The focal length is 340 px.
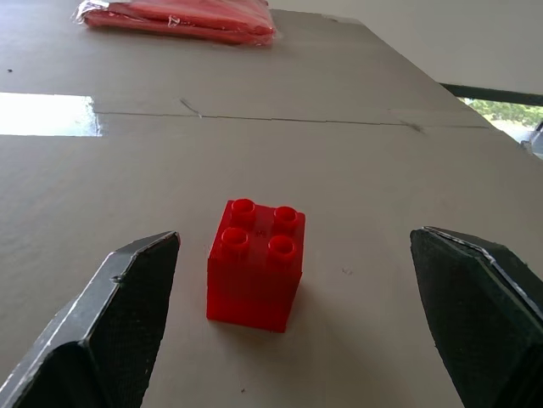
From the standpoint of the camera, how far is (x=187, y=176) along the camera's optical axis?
7.20 inches

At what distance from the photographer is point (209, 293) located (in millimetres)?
115

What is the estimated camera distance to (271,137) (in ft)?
0.749

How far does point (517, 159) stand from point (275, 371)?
0.254 metres

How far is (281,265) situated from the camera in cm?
10.6

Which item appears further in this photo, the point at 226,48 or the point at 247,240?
the point at 226,48

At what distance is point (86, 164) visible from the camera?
0.181 metres

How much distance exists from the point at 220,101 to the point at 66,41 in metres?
0.193

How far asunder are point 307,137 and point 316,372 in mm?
163

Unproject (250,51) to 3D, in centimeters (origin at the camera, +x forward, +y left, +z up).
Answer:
(37.1, 1.9, 17.1)

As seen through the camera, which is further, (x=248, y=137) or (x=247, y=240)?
(x=248, y=137)

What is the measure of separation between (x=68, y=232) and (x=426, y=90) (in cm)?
35.5

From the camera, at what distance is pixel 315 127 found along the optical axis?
9.80 inches

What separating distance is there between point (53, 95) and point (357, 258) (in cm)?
23.7

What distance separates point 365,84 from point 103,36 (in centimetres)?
27.5

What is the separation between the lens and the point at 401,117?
284 millimetres

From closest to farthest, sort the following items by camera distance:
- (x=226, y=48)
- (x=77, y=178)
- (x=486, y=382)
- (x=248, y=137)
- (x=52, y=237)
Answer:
(x=486, y=382) < (x=52, y=237) < (x=77, y=178) < (x=248, y=137) < (x=226, y=48)

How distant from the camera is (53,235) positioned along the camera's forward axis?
0.463ft

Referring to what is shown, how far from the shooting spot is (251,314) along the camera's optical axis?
11.9cm

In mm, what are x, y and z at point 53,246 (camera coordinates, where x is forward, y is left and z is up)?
(137, 88, -17)

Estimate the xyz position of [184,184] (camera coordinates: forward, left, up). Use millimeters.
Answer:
(176, 44, 11)

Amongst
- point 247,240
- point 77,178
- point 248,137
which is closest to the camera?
point 247,240

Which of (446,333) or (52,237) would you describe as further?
(52,237)
